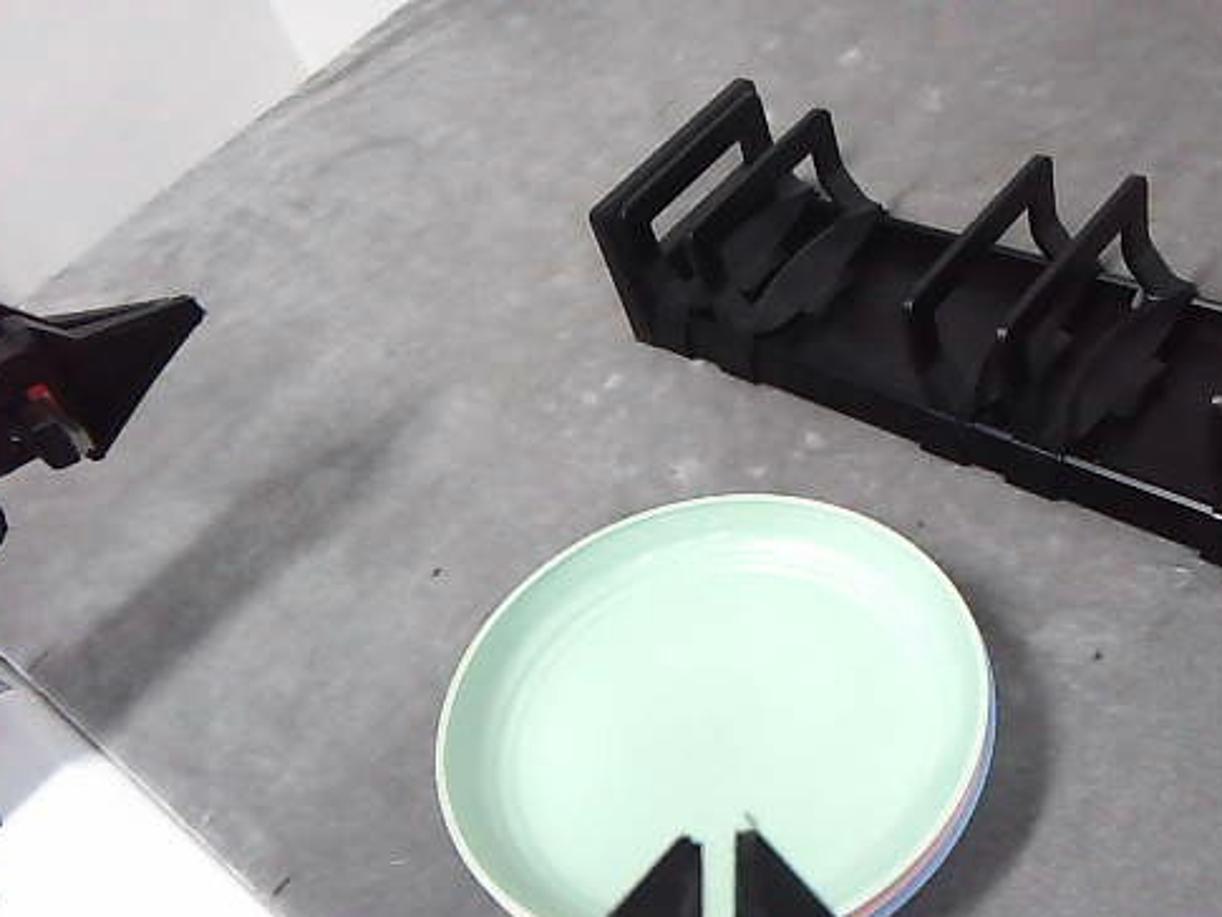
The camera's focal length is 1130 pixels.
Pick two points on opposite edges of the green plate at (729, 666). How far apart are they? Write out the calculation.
True size ~ 20.2 cm
Edge pixels: (446, 823), (982, 644)
Apparent size = sqrt((982 - 446)**2 + (823 - 644)**2) = 565 px
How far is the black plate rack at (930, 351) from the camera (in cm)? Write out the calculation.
True size ~ 12.7 cm
Edge pixels: (1009, 479), (1127, 179)
Apparent size = sqrt((1127 - 1009)**2 + (479 - 179)**2) = 322 px
Depth = focal length * true size / apparent size = 1130 * 12.7 / 322 = 44.6 cm
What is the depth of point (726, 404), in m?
0.556
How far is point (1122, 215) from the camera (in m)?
0.461
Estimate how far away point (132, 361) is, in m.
0.514
